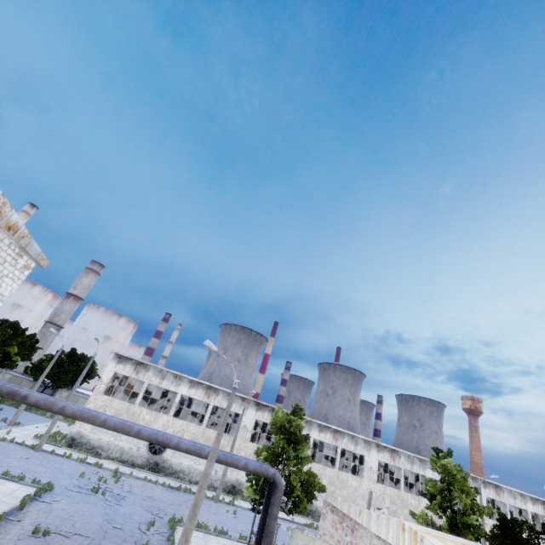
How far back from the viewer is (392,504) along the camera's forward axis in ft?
115

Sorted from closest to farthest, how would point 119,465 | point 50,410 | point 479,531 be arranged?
point 50,410, point 479,531, point 119,465

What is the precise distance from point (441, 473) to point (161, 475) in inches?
1064

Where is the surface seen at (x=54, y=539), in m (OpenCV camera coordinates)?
(-10.49, 12.82, 13.09)

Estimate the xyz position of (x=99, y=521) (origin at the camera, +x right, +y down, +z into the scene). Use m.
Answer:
(-10.18, 14.64, 16.02)

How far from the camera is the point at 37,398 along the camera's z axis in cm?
1417

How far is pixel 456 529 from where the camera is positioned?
60.7ft

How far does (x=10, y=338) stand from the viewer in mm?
37250

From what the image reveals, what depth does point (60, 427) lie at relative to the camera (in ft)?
117

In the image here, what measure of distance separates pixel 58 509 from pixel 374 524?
1767 centimetres

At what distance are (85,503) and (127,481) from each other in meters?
7.49

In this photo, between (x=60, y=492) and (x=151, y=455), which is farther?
(x=151, y=455)

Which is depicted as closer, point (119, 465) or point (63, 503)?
point (63, 503)

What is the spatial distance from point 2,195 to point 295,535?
18.0 meters

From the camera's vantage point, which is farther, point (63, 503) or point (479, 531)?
point (479, 531)

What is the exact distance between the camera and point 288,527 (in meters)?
26.1

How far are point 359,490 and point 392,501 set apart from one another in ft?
15.9

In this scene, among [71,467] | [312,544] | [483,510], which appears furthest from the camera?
[71,467]

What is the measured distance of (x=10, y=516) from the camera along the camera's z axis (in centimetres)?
1374

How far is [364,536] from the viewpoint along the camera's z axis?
1122 centimetres

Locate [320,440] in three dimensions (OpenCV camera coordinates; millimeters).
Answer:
(6334, 22142, 35875)

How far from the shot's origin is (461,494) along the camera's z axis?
21.0 metres

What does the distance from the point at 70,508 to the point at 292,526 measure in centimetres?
2062
